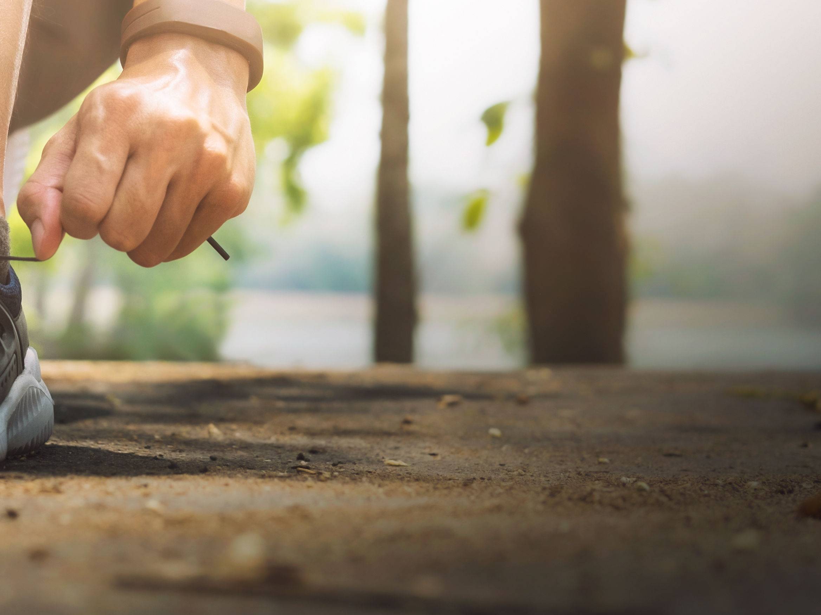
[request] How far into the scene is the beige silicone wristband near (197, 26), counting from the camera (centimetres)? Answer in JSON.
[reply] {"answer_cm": 68.9}
